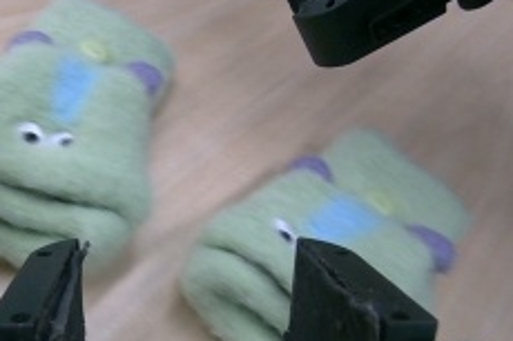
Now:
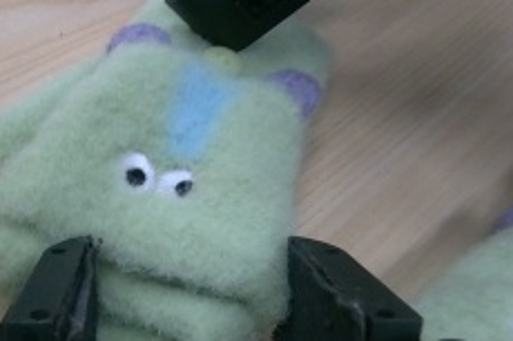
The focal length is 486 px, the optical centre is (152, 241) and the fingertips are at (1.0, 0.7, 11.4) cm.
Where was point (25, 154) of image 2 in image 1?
out of view
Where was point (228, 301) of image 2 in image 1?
[104, 208]
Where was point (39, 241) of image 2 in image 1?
out of view
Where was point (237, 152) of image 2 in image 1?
[101, 114]
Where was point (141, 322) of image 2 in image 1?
[44, 225]
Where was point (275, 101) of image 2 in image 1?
[127, 81]
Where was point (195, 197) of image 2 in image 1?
[74, 144]
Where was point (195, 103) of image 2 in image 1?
[70, 85]
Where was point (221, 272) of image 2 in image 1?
[97, 187]
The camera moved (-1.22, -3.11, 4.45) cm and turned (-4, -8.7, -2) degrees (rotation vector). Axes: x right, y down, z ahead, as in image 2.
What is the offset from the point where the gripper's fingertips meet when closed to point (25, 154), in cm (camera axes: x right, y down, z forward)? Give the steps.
Same point in image 1: out of view, so can't triangulate
Depth ≈ 9.7 cm
Right of the camera = (x − centre x) × depth / focal length = (25 − 152) × 9.7 / 486 = -2.5 cm
Down from the camera = (y − centre y) × depth / focal length = (154 − 241) × 9.7 / 486 = -1.7 cm
Offset = (right, down, depth) − fingertips = (-2.5, -1.7, 9.7) − (1.0, 0.7, 11.4) = (-3.5, -2.4, -1.7) cm
Would the fingertips close on that exact spot? no
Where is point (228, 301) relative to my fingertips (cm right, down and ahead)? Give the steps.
Same point in image 1: (104, 208)
Lens distortion: small
Corrected for the turn = (104, 208) rotated by (4, 8.7, 2) degrees = (180, 173)
Parallax in y = 173 − 301 = -128 px
Pixels from centre = 173 − 241 = -68 px
Depth = (focal length × move down − pixels from centre × move ahead) / parallax = (486 × (-3.11) − (-68) × 4.45) / (-128) = (-1511.46 − (-302.6)) / (-128) = -1208.86 / (-128) = 9.4 cm
Right of the camera = (x − centre x) × depth / focal length = (228 − 152) × 9.4 / 486 = 1.5 cm
Down from the camera = (y − centre y) × depth / focal length = (301 − 241) × 9.4 / 486 = 1.2 cm
Offset = (right, down, depth) − fingertips = (1.5, 1.2, 9.4) − (1.0, 0.7, 11.4) = (0.5, 0.5, -2.0) cm
Would the fingertips close on that exact spot? yes
